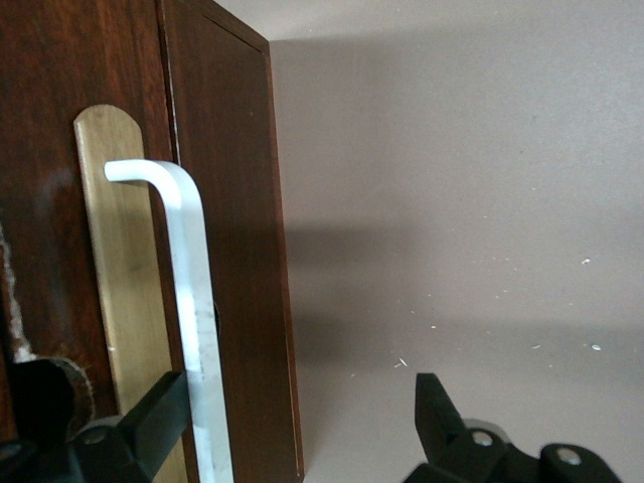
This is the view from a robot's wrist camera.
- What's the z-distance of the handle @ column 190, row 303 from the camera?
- ~138mm
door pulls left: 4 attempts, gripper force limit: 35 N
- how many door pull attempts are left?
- There are 4 attempts left.
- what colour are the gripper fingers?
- Black
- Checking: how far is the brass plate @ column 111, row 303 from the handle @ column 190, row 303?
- ~30mm
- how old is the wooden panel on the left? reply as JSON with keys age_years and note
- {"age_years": null, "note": "can't tell the panel's age from a photo"}
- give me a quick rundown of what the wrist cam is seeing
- A dark wooden door or panel is on the left, with a pale bar handle on a rounded gold-toned plate and a rough hole low down. The right side is a plain greyish surface with small white flecks. Black gripper fingers with bolts show along the bottom edge.
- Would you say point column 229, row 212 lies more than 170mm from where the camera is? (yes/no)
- yes
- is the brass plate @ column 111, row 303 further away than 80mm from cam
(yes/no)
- yes
